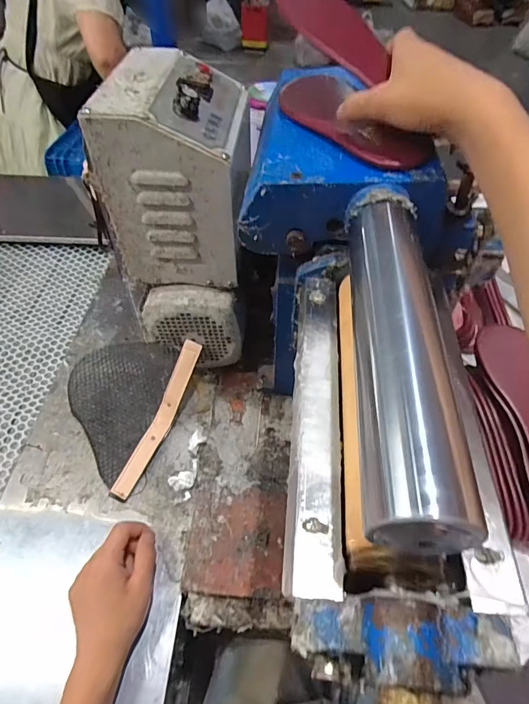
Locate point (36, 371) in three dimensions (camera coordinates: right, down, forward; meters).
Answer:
(-0.377, 0.032, 0.681)

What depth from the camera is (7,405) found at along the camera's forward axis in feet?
2.083

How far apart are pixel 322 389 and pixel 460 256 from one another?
0.229 metres

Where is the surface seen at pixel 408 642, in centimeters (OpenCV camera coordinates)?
(7.0, 14.1, 20.0)

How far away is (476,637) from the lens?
21.1 centimetres

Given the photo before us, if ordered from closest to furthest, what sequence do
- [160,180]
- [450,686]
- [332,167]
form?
1. [450,686]
2. [332,167]
3. [160,180]

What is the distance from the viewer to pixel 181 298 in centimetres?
51.6

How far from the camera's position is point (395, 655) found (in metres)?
0.198

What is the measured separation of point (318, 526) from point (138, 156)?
0.366m

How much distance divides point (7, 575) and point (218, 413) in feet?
0.995

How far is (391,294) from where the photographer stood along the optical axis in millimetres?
275

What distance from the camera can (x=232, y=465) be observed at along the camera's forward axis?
1.749ft

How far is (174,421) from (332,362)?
0.325 m

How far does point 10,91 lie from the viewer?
1.117m

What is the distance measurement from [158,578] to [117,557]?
2.75 inches

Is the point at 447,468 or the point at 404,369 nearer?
the point at 447,468

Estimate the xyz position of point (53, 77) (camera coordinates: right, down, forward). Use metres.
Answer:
(-0.563, -0.734, 1.101)

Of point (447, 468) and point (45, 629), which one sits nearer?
point (447, 468)

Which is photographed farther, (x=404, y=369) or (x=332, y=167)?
(x=332, y=167)

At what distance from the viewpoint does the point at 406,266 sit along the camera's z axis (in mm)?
289

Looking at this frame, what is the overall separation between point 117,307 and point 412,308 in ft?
1.927

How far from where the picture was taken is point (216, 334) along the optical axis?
21.71 inches

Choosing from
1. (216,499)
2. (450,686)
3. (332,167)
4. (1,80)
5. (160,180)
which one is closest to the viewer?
(450,686)
